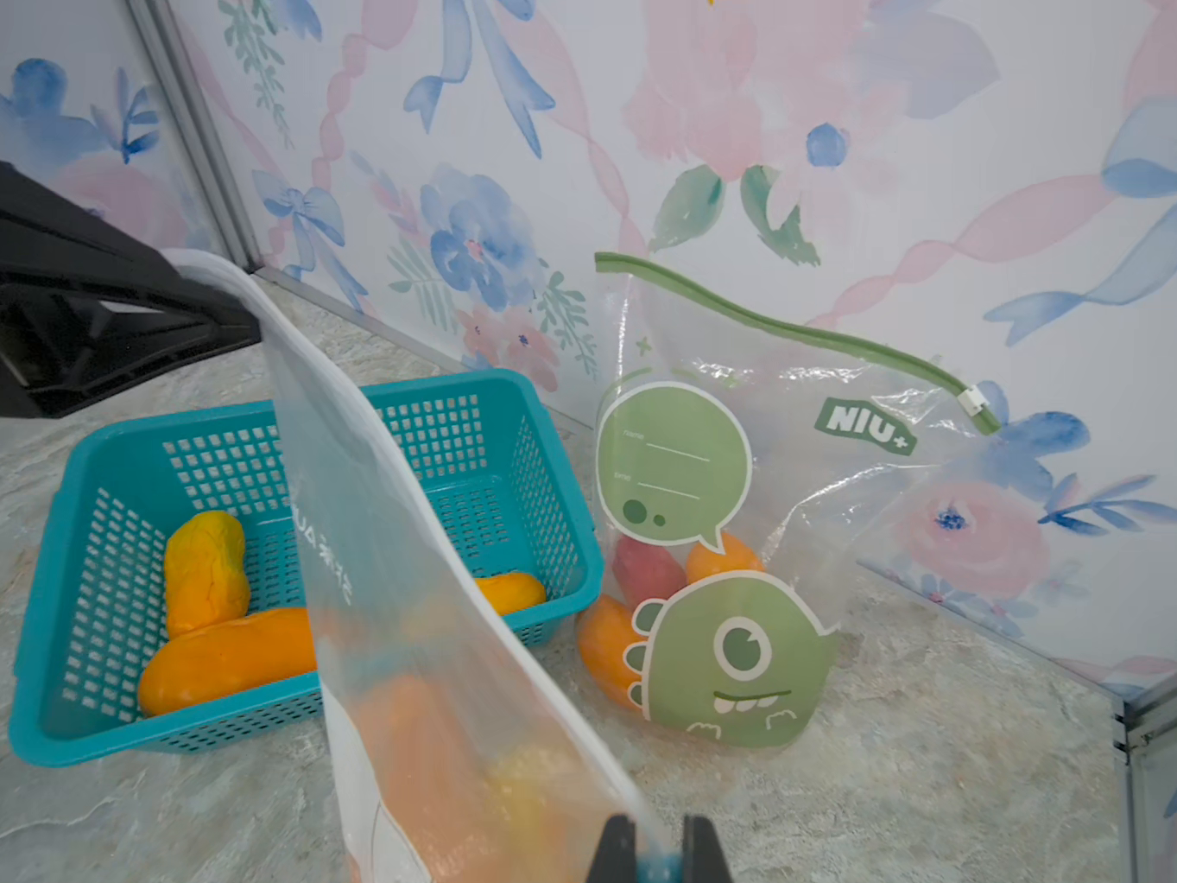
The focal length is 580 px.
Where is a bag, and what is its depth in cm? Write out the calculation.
Position in the image: (770, 427)
Edges: (661, 723), (803, 326)
Apparent span = √((803 - 661)² + (723 - 326)²) = 422 px
Physical span ≈ 29.2 cm
Distance = focal length · physical span / apparent span = 580 · 29.2 / 422 = 40.1 cm
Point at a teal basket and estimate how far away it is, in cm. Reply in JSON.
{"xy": [172, 466], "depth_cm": 48.1}
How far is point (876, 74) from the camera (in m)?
0.391
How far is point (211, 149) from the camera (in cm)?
70.2
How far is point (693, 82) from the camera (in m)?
0.443
